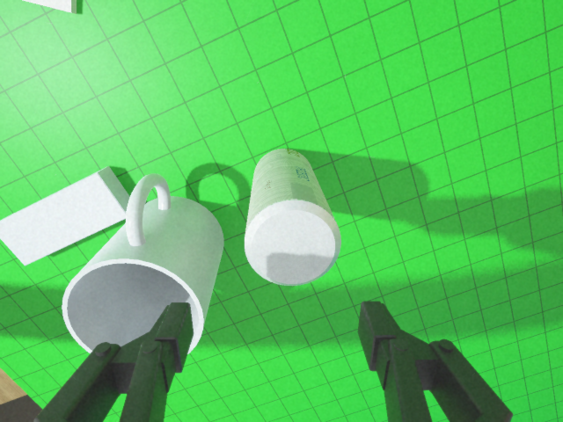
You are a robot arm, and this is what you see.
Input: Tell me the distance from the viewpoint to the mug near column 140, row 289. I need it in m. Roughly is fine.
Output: about 0.30 metres
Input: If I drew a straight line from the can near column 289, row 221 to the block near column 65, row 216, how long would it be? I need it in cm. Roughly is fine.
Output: about 22 centimetres
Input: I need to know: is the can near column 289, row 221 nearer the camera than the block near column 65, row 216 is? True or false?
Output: true
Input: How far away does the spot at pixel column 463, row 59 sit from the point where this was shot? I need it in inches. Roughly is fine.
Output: about 11 inches
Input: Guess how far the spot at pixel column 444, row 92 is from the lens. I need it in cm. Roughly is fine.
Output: about 28 centimetres
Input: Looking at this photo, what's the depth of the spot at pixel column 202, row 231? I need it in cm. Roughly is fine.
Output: about 28 centimetres
